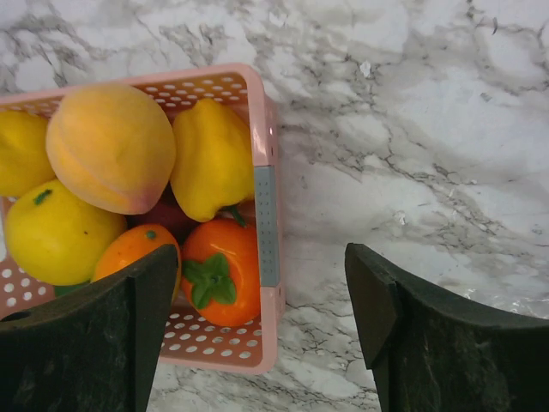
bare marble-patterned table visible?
yes

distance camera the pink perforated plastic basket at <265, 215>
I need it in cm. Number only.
21.6

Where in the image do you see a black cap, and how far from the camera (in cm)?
not in frame

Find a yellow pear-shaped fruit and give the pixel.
<214, 154>

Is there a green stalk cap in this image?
yes

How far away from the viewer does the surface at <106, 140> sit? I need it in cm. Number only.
19.1

